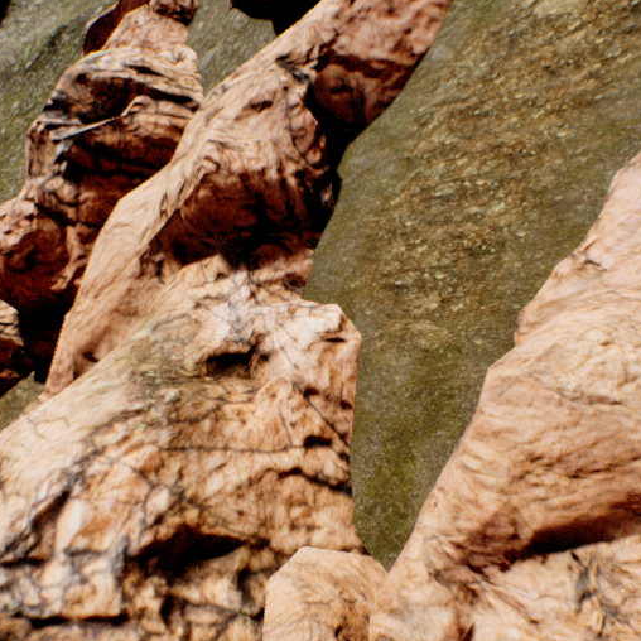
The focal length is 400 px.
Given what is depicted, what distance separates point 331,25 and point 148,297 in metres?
12.3

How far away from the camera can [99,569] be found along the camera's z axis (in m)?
6.93

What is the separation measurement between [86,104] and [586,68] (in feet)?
76.0

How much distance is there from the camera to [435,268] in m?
11.5

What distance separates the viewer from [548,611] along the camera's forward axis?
6257 mm

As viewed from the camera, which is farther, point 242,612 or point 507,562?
point 242,612

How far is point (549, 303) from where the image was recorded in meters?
9.26

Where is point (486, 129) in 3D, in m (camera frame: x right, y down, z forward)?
(4.85, -5.61, 12.63)

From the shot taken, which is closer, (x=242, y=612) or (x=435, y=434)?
(x=242, y=612)

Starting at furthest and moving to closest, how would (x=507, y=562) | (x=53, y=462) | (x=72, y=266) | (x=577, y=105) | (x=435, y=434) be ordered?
(x=72, y=266) > (x=577, y=105) > (x=435, y=434) > (x=53, y=462) > (x=507, y=562)

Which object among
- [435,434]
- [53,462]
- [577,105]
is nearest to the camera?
[53,462]

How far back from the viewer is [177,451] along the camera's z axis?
8.60 m

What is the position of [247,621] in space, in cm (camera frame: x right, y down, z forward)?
(-140, 577, 736)

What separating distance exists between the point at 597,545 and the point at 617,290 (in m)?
4.30

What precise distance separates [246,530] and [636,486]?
6963 mm

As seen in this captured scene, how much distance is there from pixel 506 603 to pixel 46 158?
87.8 ft

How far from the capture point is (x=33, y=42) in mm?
48703

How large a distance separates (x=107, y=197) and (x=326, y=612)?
21112 millimetres

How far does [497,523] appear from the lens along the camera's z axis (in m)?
6.87

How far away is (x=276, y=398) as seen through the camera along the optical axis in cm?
1074

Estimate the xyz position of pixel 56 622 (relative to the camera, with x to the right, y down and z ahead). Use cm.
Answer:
(-462, 529, 649)

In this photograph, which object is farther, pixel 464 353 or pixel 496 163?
pixel 496 163

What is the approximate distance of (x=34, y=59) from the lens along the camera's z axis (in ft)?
155
